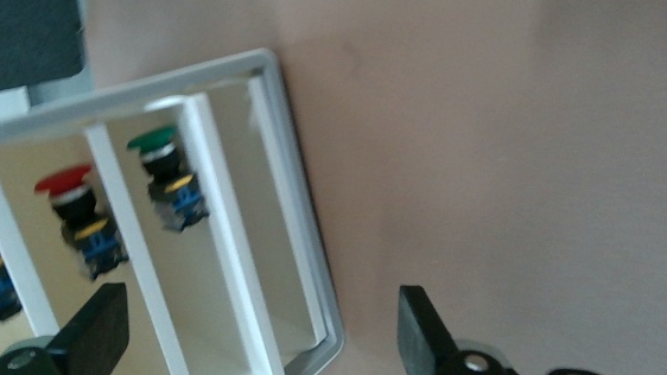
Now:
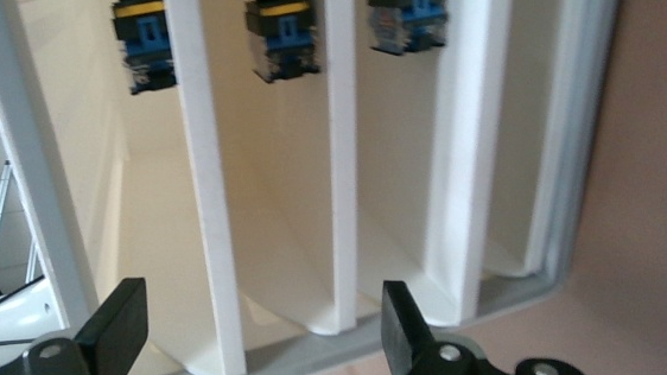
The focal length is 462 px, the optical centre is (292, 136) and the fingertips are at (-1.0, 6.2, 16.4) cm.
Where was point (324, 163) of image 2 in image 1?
[148, 323]
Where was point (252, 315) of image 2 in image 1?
out of view
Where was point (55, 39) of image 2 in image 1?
out of view
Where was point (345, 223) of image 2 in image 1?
[176, 362]
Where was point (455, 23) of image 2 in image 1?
[208, 199]
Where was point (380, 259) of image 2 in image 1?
out of view
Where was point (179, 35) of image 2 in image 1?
[16, 272]
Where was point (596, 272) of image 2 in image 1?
[355, 323]
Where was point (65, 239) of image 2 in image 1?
out of view
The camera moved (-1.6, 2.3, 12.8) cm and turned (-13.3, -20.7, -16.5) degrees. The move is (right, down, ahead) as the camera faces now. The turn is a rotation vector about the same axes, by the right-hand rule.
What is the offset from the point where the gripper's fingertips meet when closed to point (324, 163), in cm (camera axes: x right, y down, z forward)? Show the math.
Same point in image 1: (148, 323)
Lens distortion: small, but the shift is too small to rely on once the turn is undone
Estimated depth ~ 23.5 cm
Right of the camera = (x - centre x) * depth / focal length = (324 - 292) * 23.5 / 462 = 1.6 cm
Down from the camera = (y - centre y) * depth / focal length = (163 - 136) * 23.5 / 462 = 1.4 cm
From the fingertips = (right, down, depth) - fingertips = (1.6, 1.4, 23.5) - (-1.0, 6.2, 16.4) = (2.6, -4.8, 7.1) cm
Between the fingers? no
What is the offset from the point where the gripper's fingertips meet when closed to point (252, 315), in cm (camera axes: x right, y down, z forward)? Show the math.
Same point in image 1: out of view, so can't triangulate
Estimated depth ~ 28.2 cm
Right of the camera = (x - centre x) * depth / focal length = (252 - 292) * 28.2 / 462 = -2.4 cm
Down from the camera = (y - centre y) * depth / focal length = (315 - 136) * 28.2 / 462 = 10.9 cm
From the fingertips = (right, down, depth) - fingertips = (-2.4, 10.9, 28.2) - (-1.0, 6.2, 16.4) = (-1.4, 4.7, 11.8) cm
Between the fingers? no
